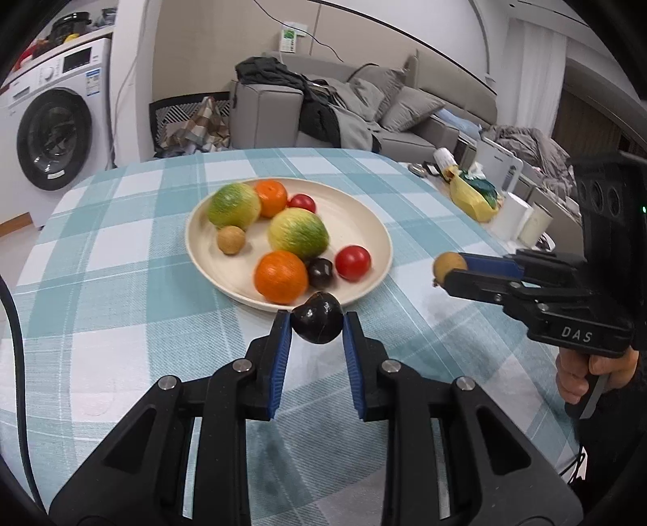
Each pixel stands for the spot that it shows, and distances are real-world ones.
Prompt: What distance is there between the spot at pixel (199, 213) and the spot at pixel (411, 94)?
Response: 1.571 m

Prompt: Is the spot at pixel (411, 94) more in the foreground than the spot at pixel (450, 117)?
Response: yes

Prompt: I need to know which of the spot at pixel (329, 347) and the spot at pixel (374, 64) is farther from the camera.
Response: the spot at pixel (374, 64)

Prompt: In three-dimensional space, how far apart are the spot at pixel (450, 117) and the spot at pixel (329, 347)?
Response: 2.055 m

Prompt: Which one is more in the foreground, the spot at pixel (348, 105) or the spot at pixel (164, 340)?
Response: the spot at pixel (164, 340)

Prompt: What depth does the camera see the spot at pixel (199, 213) at?
Response: 0.227 m

Prompt: What's the spatial distance between the spot at pixel (348, 105) and the spot at pixel (164, 340)?
Response: 1.286 m

